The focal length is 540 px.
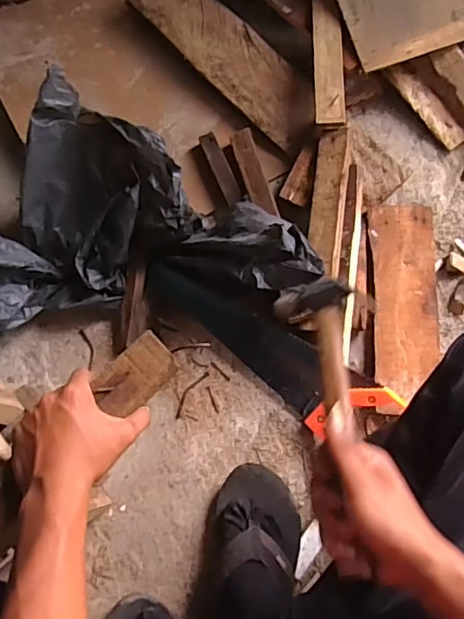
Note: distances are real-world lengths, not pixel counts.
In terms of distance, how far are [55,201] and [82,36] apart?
0.35 m

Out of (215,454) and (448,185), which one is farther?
(448,185)

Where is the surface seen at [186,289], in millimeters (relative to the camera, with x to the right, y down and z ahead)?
(-64, -29, 767)

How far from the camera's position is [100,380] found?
1.738 feet

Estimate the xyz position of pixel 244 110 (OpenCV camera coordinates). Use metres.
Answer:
(0.021, -0.327, 0.868)

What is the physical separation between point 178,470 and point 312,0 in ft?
2.48

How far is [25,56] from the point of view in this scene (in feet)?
3.05

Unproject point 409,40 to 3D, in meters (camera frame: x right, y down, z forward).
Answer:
(0.280, -0.427, 0.821)

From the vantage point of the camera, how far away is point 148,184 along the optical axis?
29.13 inches

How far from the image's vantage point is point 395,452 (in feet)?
1.81

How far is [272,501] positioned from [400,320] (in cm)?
30.8

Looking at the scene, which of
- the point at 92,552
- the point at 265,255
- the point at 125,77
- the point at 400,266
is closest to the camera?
the point at 265,255

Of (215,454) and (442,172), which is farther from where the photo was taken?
(442,172)

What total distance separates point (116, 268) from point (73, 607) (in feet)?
1.57

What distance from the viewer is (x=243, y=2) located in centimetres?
93.8

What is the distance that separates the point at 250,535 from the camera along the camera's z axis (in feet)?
2.18

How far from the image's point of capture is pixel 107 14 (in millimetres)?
947

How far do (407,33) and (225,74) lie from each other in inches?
11.71

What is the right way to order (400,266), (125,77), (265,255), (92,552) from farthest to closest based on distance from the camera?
(125,77), (400,266), (92,552), (265,255)

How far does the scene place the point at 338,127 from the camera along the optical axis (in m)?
0.80

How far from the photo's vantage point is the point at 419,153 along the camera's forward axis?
851mm

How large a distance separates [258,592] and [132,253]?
0.47 m

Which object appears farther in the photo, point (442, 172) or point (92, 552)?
point (442, 172)
